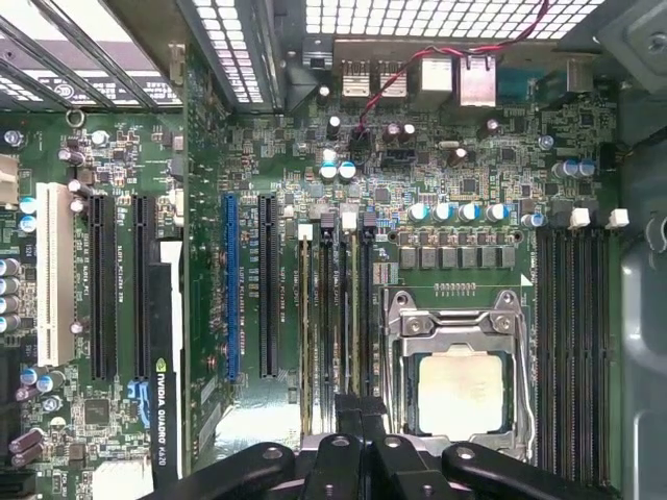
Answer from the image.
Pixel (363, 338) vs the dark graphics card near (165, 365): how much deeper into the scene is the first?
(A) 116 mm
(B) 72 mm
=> B
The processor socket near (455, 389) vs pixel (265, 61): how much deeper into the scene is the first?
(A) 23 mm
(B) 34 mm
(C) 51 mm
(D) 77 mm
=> C
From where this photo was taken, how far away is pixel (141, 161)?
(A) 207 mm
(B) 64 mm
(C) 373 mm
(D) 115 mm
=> A
